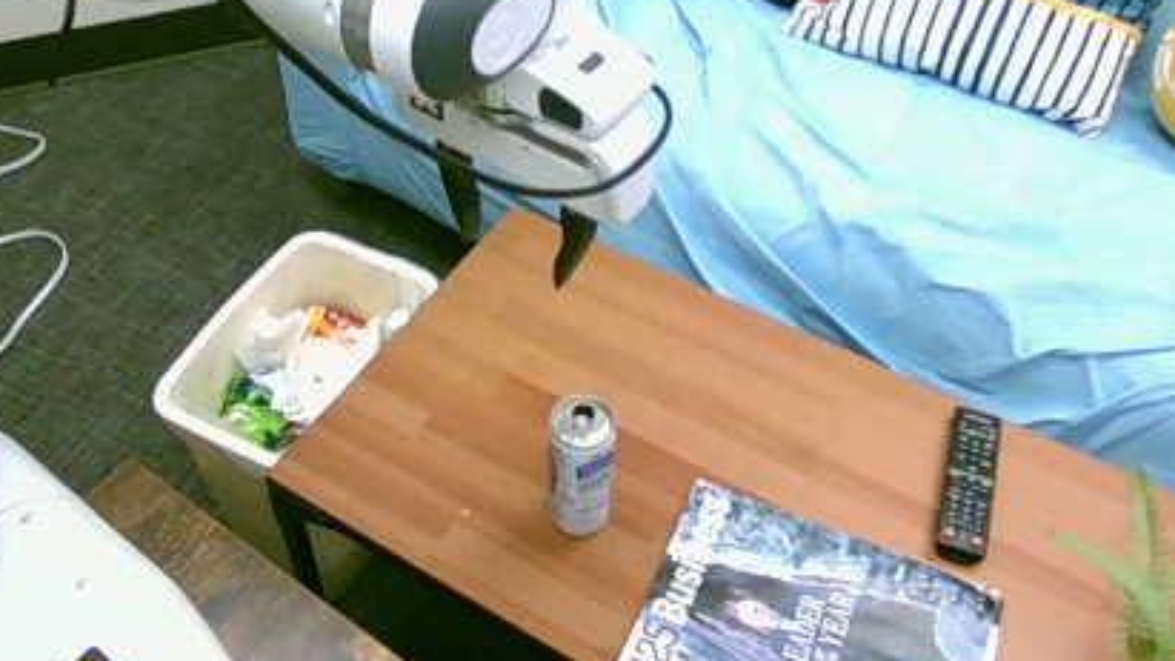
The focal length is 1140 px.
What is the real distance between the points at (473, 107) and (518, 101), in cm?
7.6
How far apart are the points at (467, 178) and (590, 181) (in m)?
0.128
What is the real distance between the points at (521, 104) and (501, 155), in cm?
8.1
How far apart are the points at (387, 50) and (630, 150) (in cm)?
18.6
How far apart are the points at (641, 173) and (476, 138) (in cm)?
12.5
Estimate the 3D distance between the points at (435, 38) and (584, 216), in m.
0.233
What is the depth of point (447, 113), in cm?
78.4
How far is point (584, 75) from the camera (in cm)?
68.2
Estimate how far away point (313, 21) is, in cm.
60.5
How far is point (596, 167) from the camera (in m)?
0.718
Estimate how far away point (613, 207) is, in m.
0.729
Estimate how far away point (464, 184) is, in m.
0.835
